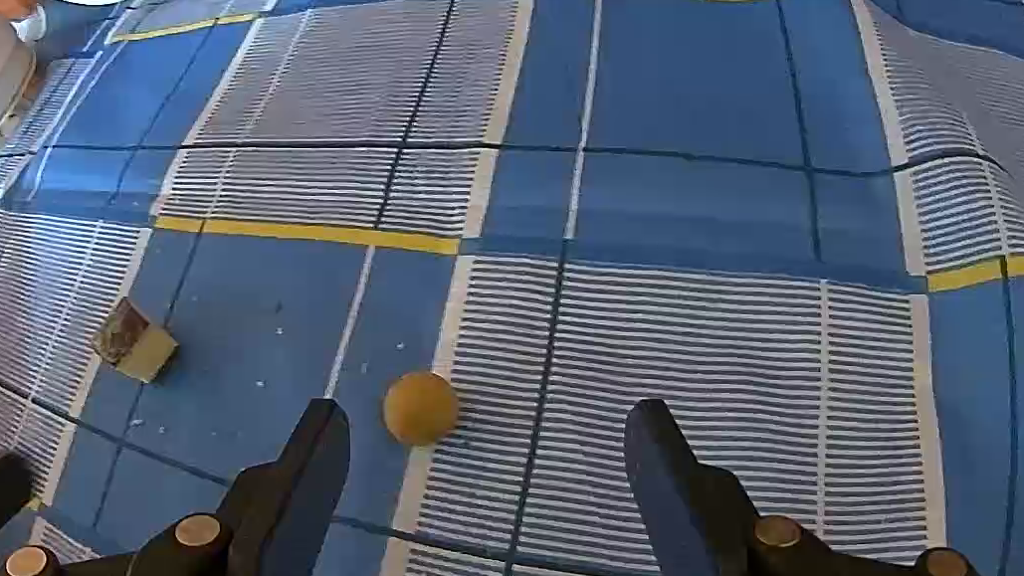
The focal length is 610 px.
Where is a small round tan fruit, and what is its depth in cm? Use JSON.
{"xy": [418, 407], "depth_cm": 18.7}
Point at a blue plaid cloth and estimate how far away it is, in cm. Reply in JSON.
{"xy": [937, 237], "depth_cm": 17.9}
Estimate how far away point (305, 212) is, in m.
0.258
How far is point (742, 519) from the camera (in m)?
0.076
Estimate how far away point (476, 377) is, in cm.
20.5
